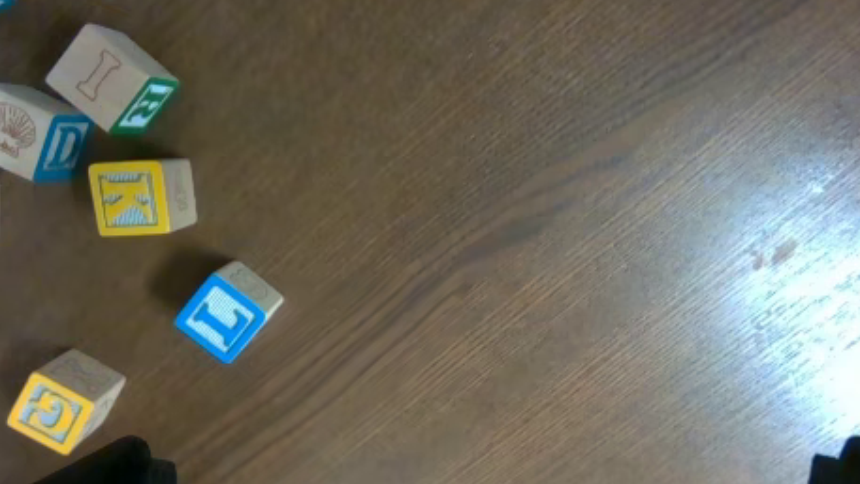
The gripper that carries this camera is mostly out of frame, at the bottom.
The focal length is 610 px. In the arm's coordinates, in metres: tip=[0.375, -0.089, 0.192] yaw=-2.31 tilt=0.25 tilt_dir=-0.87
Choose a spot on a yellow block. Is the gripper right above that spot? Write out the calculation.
Yellow block: at (127, 181)
Going straight down, the gripper lands at: (445, 248)
Error right in the picture ≈ -0.134 m
Error up in the picture ≈ 0.034 m
Picture right, in the arm's axes = (cos(yaw), sin(yaw)) = (cos(-2.31), sin(-2.31)) = (-0.674, -0.739)
Picture up, in the arm's axes = (-sin(yaw), cos(yaw)) = (0.739, -0.674)
Move = error right · picture right + error up · picture up = -0.134 · (-0.674, -0.739) + 0.034 · (0.739, -0.674) = (0.115, 0.076) m
Target = tip + move = (0.375, -0.089) + (0.115, 0.076) = (0.490, -0.013) m
Length of the move = √(0.115² + 0.076²) = 0.138 m
Lined up (within 0.02 m)? 0.138 ≥ 0.02, so no
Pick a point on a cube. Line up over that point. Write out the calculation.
Cube: at (110, 78)
Going straight down, the gripper lands at: (445, 248)
Error right in the picture ≈ -0.137 m
Error up in the picture ≈ 0.076 m
Picture right, in the arm's axes = (cos(yaw), sin(yaw)) = (cos(-2.31), sin(-2.31)) = (-0.674, -0.739)
Picture up, in the arm's axes = (-sin(yaw), cos(yaw)) = (0.739, -0.674)
Move = error right · picture right + error up · picture up = -0.137 · (-0.674, -0.739) + 0.076 · (0.739, -0.674) = (0.149, 0.050) m
Target = tip + move = (0.375, -0.089) + (0.149, 0.050) = (0.524, -0.039) m
Length of the move = √(0.149² + 0.050²) = 0.157 m
Lined up before moving (within 0.02 m)? 0.157 ≥ 0.02, so no
